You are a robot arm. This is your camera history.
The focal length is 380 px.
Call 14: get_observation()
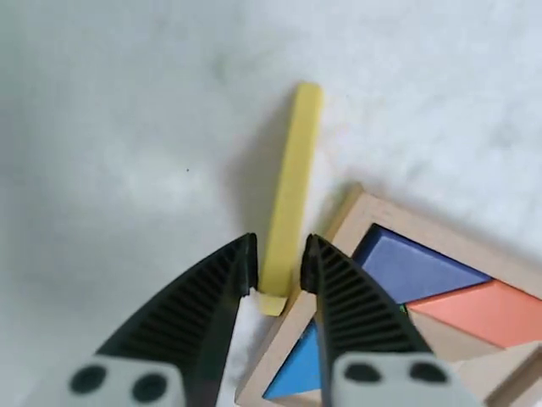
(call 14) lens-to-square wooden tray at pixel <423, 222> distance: 0.140 m
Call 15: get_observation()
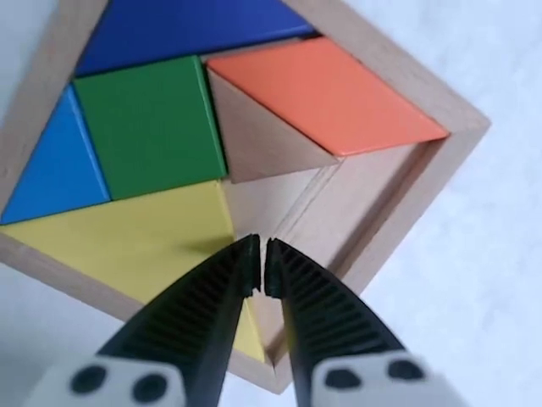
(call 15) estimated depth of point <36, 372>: 0.139 m
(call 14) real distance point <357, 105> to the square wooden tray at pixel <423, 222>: 0.049 m
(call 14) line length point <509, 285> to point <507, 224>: 0.023 m
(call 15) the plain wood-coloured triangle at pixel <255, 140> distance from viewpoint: 0.117 m
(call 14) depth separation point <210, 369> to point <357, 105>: 0.038 m
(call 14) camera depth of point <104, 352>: 0.081 m
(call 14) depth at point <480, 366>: 0.170 m
